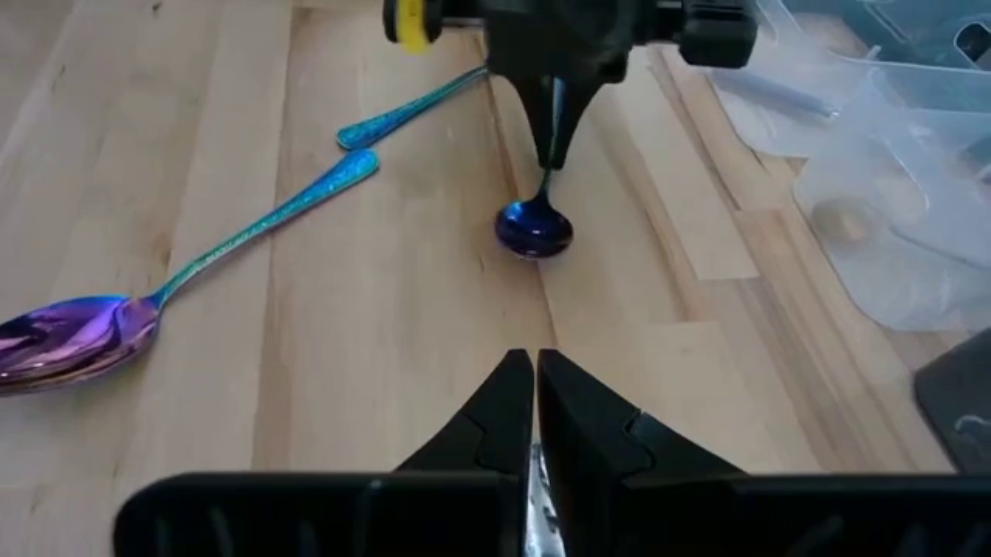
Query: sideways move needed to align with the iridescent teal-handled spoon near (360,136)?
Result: 9.1 cm left
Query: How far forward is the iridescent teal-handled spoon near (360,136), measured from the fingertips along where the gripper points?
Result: 22.0 cm
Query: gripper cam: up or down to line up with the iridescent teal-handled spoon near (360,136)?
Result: Up
